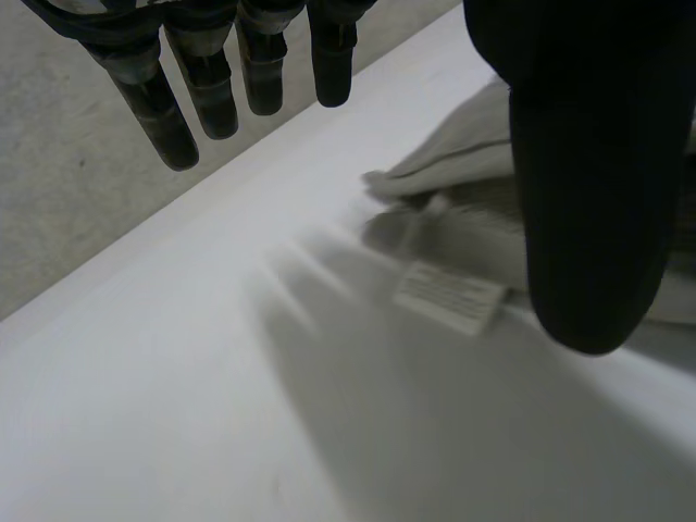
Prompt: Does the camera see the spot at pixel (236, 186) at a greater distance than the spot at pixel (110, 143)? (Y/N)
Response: N

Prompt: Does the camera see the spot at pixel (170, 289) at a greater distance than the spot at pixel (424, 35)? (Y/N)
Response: N

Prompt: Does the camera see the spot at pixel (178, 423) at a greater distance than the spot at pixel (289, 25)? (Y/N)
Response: N

